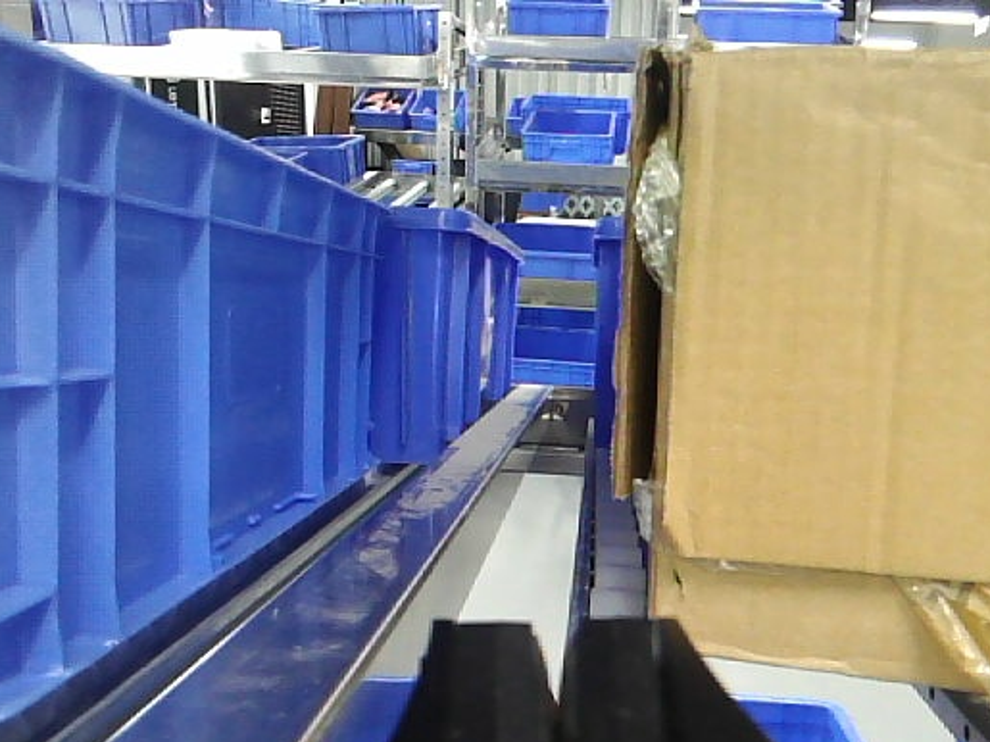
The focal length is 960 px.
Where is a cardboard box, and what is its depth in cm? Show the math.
Location: (896, 373)
Edge pixels: (891, 54), (891, 677)
Size in the image = 677 - 54 = 623 px
Actual size ~ 18.7 cm
Depth = focal length * actual size / size in the image = 960 * 18.7 / 623 = 28.8 cm
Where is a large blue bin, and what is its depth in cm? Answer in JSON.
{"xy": [435, 287], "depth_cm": 60.3}
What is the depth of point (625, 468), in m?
0.327
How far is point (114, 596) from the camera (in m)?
0.275
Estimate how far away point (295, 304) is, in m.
0.428
